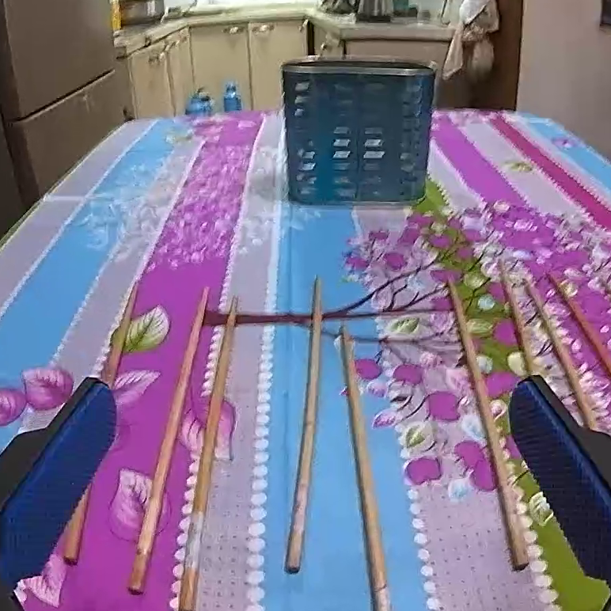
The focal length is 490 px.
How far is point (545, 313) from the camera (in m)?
0.342
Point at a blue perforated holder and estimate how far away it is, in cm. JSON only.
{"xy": [357, 119], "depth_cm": 45.8}
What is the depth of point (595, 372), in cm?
28.3
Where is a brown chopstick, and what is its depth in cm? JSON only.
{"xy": [229, 329], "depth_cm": 33.8}
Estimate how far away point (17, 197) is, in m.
0.900
